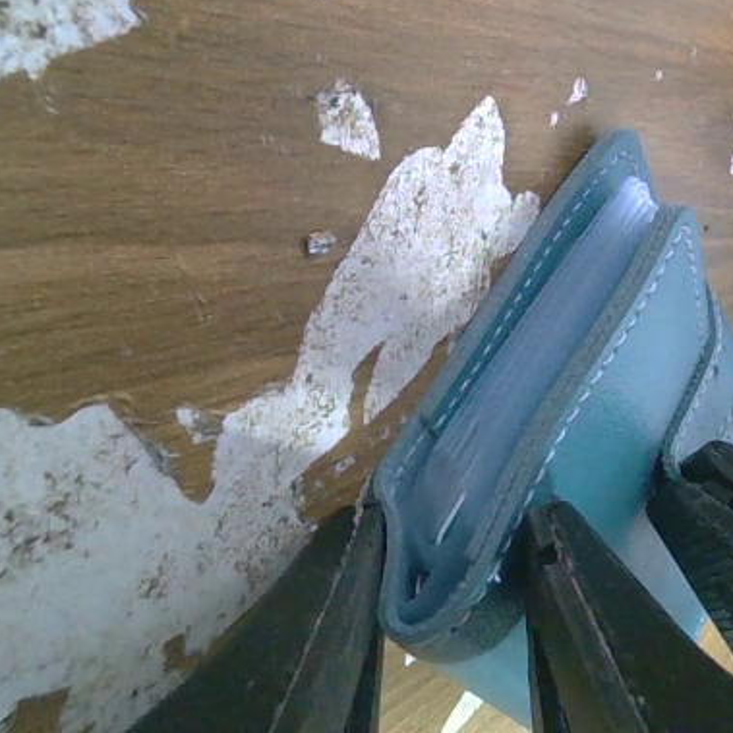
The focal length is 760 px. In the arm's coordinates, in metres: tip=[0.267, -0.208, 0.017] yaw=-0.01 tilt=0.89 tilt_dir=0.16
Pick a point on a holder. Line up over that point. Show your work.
Holder: pixel (577, 387)
Going straight down, the gripper lands at: (451, 549)
Gap right in the picture ≈ 0.014 m
Gap up in the picture ≈ 0.020 m
Picture right, in the arm's axes = (cos(yaw), sin(yaw)) = (cos(-0.01), sin(-0.01)) = (1.000, -0.010)
Picture up, in the arm's axes = (-sin(yaw), cos(yaw)) = (0.010, 1.000)
Move = gap right · picture right + gap up · picture up = 0.014 · (1.000, -0.010) + 0.020 · (0.010, 1.000) = (0.014, 0.020) m
Target = tip + move = (0.267, -0.208) + (0.014, 0.020) = (0.281, -0.188) m
Distance to move = √(0.014² + 0.020²) = 0.024 m
Already lined up (within 0.02 m)? 0.024 ≥ 0.02, so no
